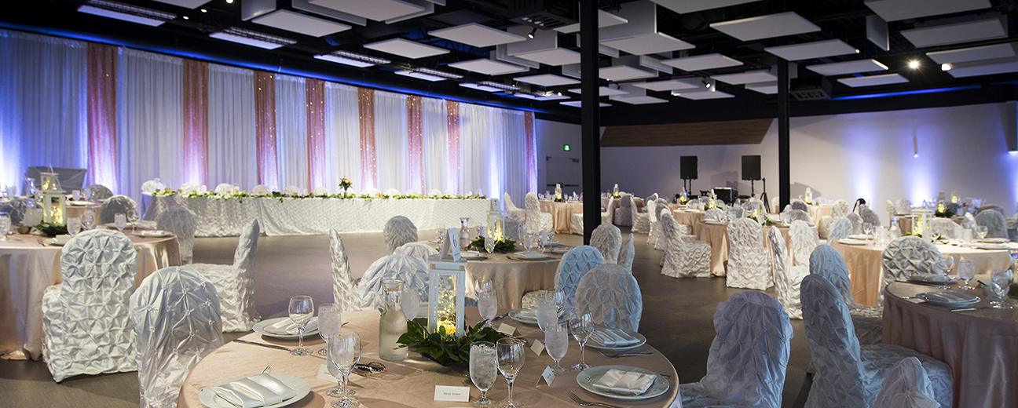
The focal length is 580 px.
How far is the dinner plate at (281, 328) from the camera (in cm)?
207.2
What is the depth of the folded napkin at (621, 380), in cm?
158.1
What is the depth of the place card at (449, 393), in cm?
149.7
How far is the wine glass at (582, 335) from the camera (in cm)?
176.3
